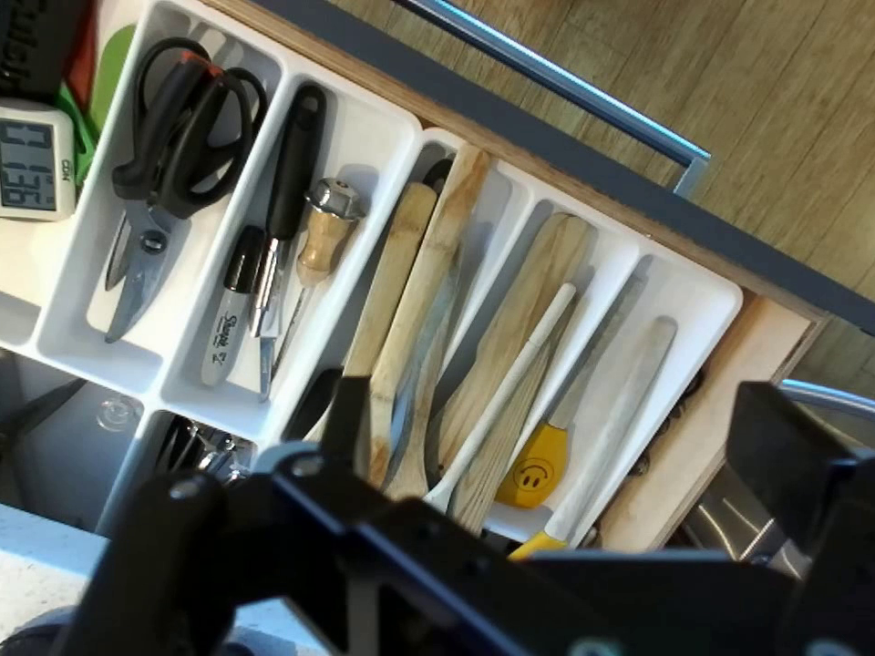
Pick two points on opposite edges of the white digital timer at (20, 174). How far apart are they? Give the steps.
Physical size ≈ 8.3 cm
Edges: (19, 100), (21, 220)
Size in pixels = √((21 - 19)² + (220 - 100)²) = 120 px
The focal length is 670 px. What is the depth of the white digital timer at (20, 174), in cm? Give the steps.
Distance = focal length · physical size / size in pixels = 670 · 8.3 / 120 = 46.3 cm
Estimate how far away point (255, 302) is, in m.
0.526
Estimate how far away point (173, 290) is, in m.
0.524
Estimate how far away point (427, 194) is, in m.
0.481
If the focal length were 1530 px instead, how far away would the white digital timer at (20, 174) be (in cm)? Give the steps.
Distance = focal length · physical size / size in pixels = 1530 · 8.3 / 120 = 105.8 cm
